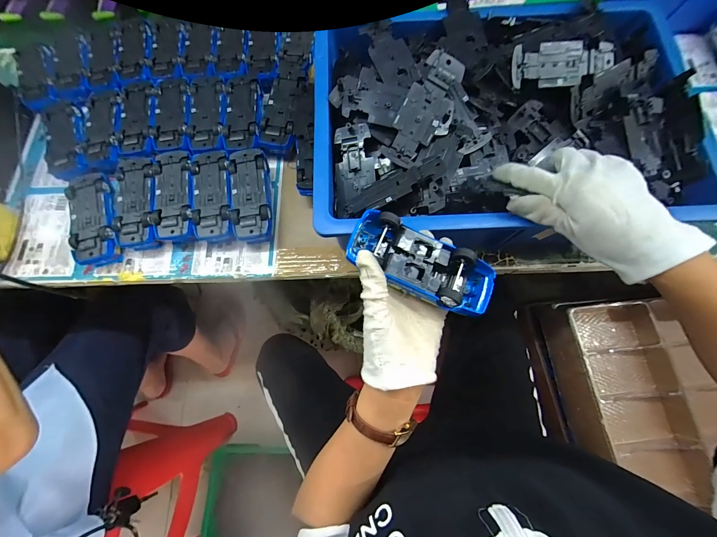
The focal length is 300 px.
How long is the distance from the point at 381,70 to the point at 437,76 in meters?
0.07

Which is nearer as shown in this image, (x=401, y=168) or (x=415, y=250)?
(x=415, y=250)

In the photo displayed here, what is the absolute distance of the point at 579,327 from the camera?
61.4cm

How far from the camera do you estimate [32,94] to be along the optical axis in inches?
19.24

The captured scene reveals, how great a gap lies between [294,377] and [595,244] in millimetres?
561

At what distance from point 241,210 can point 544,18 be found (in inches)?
18.21

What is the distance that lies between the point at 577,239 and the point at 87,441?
761mm

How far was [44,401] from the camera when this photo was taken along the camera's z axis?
1.696ft

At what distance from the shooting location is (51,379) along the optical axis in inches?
21.14

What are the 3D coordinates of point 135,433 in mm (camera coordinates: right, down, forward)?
(-549, 405, 747)

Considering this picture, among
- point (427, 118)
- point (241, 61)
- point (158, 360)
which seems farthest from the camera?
point (158, 360)

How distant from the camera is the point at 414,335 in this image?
263 mm

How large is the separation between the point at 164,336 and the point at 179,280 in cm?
38.2

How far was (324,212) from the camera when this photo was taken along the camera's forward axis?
0.33 metres

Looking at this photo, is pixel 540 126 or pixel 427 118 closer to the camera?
pixel 427 118

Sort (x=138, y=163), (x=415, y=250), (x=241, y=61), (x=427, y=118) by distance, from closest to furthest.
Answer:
(x=415, y=250), (x=427, y=118), (x=138, y=163), (x=241, y=61)

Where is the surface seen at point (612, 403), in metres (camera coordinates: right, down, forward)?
(0.461, 0.245, 0.552)

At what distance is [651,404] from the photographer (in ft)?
1.84

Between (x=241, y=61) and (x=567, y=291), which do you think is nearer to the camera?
(x=241, y=61)

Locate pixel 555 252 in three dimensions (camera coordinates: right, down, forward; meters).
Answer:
(0.271, -0.022, 0.420)

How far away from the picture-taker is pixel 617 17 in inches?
15.36

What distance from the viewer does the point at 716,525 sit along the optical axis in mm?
202

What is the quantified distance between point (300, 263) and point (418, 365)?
0.766 feet
